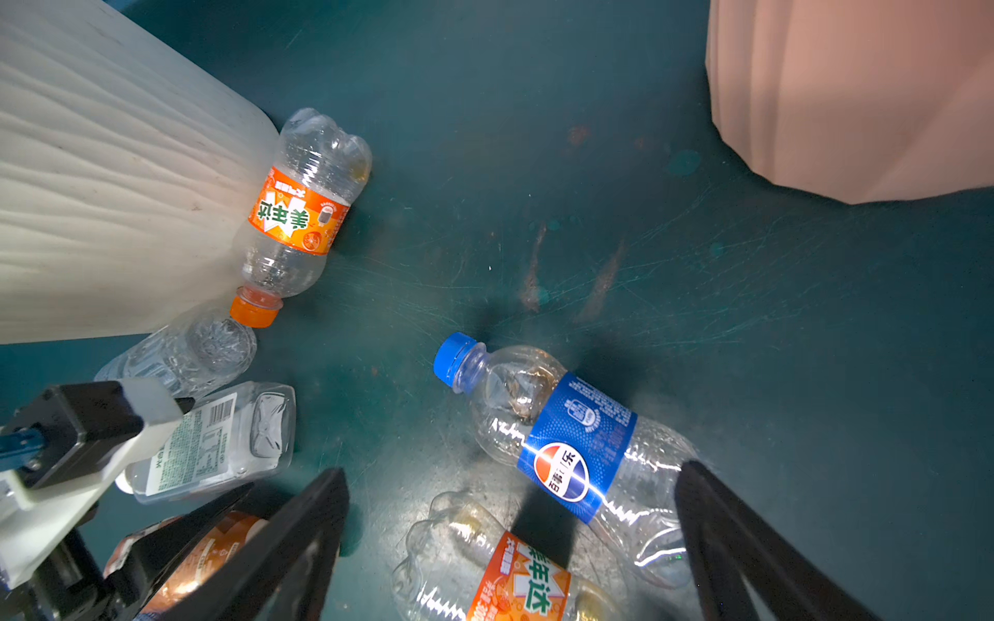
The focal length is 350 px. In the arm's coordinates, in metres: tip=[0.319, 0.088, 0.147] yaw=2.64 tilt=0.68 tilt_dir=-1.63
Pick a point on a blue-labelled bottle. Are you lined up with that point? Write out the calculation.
Blue-labelled bottle: at (570, 446)
Going straight down, the gripper lands at: (550, 416)
Gap right in the image ≈ 0.009 m
Gap up in the image ≈ -0.012 m
Image right, in the arm's axes = (cos(yaw), sin(yaw)) = (cos(2.64), sin(2.64)) = (-0.877, 0.481)
Image up, in the arm's axes = (-sin(yaw), cos(yaw)) = (-0.481, -0.877)
Move = gap right × image right + gap up × image up = 0.009 × (-0.877, 0.481) + (-0.012) × (-0.481, -0.877) = (-0.002, 0.015) m
Goal = tip + move = (0.319, 0.088) + (-0.002, 0.015) = (0.317, 0.103) m
Distance to move = √((-0.002)² + 0.015²) = 0.015 m
Lined up (within 0.02 m)? 0.015 < 0.02, so yes
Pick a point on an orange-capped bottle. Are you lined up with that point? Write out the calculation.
Orange-capped bottle: at (298, 215)
Going straight down, the gripper lands at: (550, 416)
Gap right in the image ≈ -0.176 m
Gap up in the image ≈ 0.115 m
Image right, in the arm's axes = (cos(yaw), sin(yaw)) = (cos(2.64), sin(2.64)) = (-0.877, 0.481)
Image up, in the arm's axes = (-sin(yaw), cos(yaw)) = (-0.481, -0.877)
Move = gap right × image right + gap up × image up = -0.176 × (-0.877, 0.481) + 0.115 × (-0.481, -0.877) = (0.099, -0.186) m
Goal = tip + move = (0.319, 0.088) + (0.099, -0.186) = (0.418, -0.098) m
Distance to move = √(0.099² + (-0.186)²) = 0.211 m
Lined up (within 0.02 m)? 0.211 ≥ 0.02, so no
